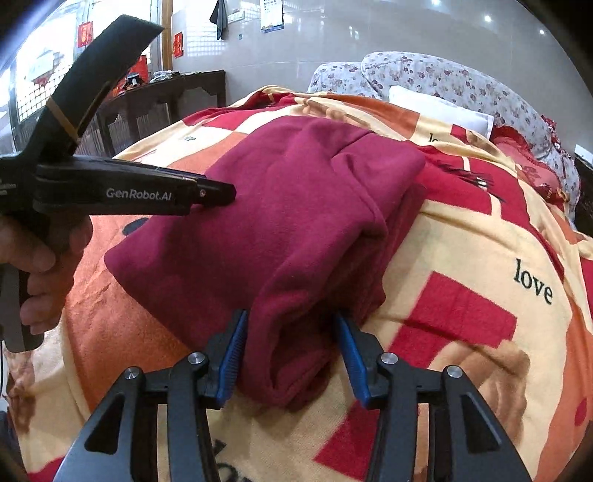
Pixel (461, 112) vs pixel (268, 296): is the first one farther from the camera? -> yes
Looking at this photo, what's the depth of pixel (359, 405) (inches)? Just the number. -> 3.7
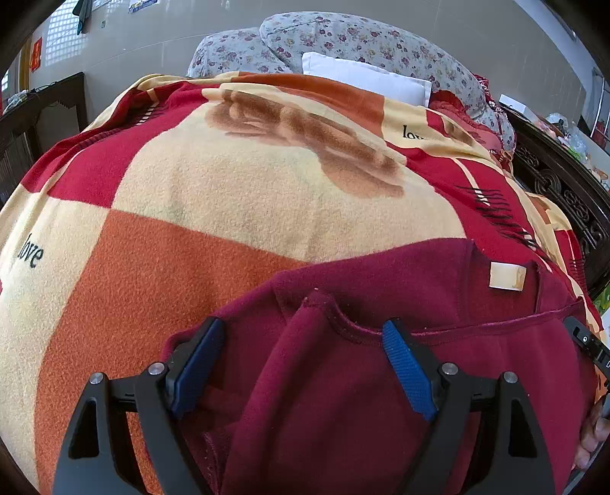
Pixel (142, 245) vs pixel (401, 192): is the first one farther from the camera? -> no
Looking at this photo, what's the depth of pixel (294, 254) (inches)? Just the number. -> 4.9
